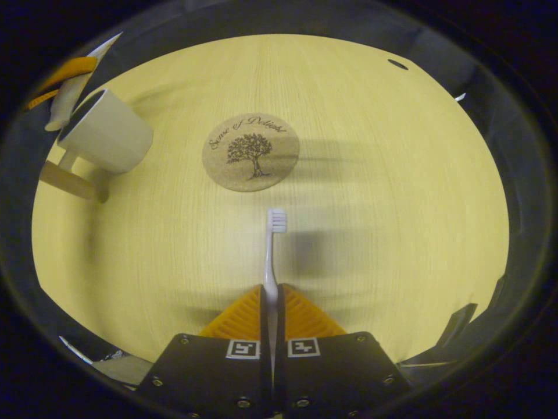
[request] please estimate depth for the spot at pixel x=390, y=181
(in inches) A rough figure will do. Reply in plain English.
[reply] The range from the camera to the spot at pixel x=390, y=181 is 6 in.
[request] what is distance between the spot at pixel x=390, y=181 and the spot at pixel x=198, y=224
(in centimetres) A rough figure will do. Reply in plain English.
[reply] The spot at pixel x=198, y=224 lies at a distance from the spot at pixel x=390, y=181 of about 19 cm.
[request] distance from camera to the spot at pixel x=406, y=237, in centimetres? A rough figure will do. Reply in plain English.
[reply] The distance from the camera to the spot at pixel x=406, y=237 is 15 cm.
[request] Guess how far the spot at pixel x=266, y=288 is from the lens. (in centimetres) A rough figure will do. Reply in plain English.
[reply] The camera is separated from the spot at pixel x=266, y=288 by 14 cm.
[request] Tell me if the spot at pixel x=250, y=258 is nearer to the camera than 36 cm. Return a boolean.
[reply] true
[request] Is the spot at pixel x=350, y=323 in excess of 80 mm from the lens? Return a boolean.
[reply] true
